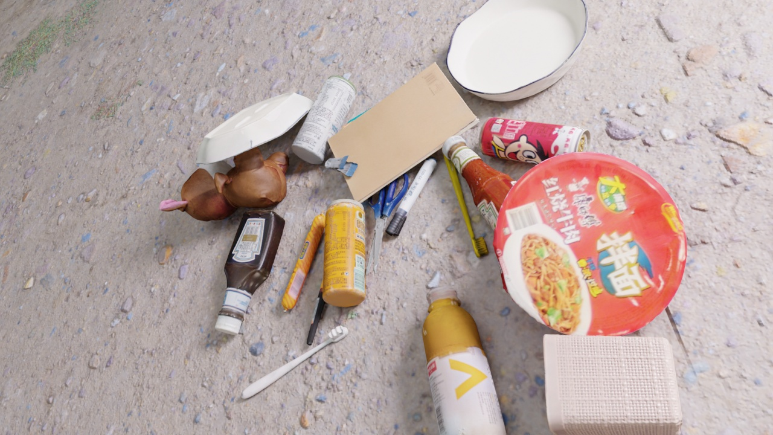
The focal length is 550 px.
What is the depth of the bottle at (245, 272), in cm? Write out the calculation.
Endpoints: (267, 210), (226, 333)
Actual span ≈ 20.2 cm
Span in the image = √((267 − 226)² + (333 − 210)²) = 130 px
Depth = focal length × actual span ÷ span in the image = 550 × 20.2 ÷ 130 = 85.5 cm
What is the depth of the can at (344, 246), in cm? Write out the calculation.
Endpoints: (345, 198), (344, 307)
Actual span ≈ 15.2 cm
Span in the image = √((345 − 344)² + (307 − 198)²) = 109 px
Depth = focal length × actual span ÷ span in the image = 550 × 15.2 ÷ 109 = 76.7 cm
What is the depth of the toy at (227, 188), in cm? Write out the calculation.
Endpoints: (160, 203), (286, 172)
Actual span ≈ 21.7 cm
Span in the image = √((286 − 160)² + (203 − 172)²) = 130 px
Depth = focal length × actual span ÷ span in the image = 550 × 21.7 ÷ 130 = 91.8 cm
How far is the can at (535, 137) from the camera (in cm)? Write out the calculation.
Endpoints: (480, 136), (586, 149)
Actual span ≈ 13.9 cm
Span in the image = √((586 − 480)² + (149 − 136)²) = 107 px
Depth = focal length × actual span ÷ span in the image = 550 × 13.9 ÷ 107 = 71.4 cm
